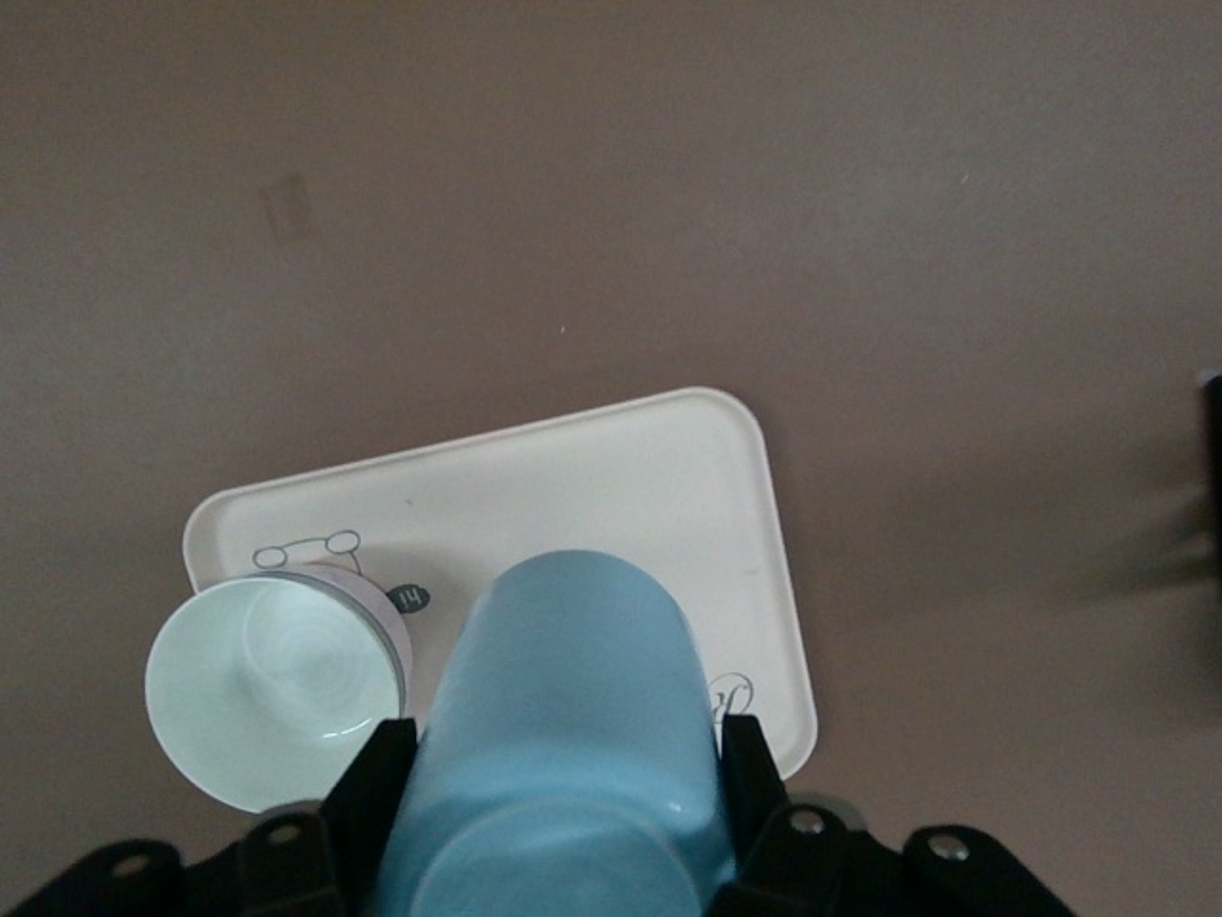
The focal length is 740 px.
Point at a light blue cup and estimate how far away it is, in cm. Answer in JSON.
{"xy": [562, 793], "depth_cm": 11.6}
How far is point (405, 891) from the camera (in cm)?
11.2
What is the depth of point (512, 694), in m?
0.138
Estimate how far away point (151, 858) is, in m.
0.104
